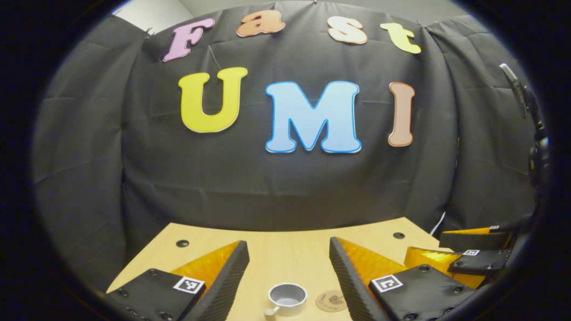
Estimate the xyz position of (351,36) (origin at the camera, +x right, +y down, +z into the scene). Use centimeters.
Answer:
(28.4, -61.2, 52.8)

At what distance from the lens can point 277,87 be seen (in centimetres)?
58.4

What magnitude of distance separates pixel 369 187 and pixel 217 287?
74.8cm

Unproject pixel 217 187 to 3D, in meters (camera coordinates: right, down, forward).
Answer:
(-0.271, 0.120, 0.646)

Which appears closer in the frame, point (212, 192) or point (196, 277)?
point (196, 277)

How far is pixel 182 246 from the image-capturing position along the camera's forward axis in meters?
0.524

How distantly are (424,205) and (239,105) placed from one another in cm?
107.0

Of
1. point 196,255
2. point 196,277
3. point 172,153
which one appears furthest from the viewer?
point 172,153

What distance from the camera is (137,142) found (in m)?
0.581

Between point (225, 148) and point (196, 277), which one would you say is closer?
point (196, 277)

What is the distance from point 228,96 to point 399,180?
2.758 ft

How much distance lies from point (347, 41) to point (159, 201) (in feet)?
3.851

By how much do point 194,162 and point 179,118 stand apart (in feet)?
0.711

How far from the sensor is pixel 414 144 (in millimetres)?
634

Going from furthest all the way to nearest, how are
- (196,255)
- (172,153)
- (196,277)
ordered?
(172,153) > (196,255) > (196,277)

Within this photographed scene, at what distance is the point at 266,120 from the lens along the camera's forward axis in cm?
61.9

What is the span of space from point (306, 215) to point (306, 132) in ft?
1.253

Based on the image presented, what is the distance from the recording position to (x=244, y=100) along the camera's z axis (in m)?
0.597

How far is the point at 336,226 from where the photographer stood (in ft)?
2.312

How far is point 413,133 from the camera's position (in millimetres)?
613

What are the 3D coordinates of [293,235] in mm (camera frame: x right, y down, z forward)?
(33, 359, 671)

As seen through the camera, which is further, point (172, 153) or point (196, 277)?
point (172, 153)

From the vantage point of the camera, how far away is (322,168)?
665mm
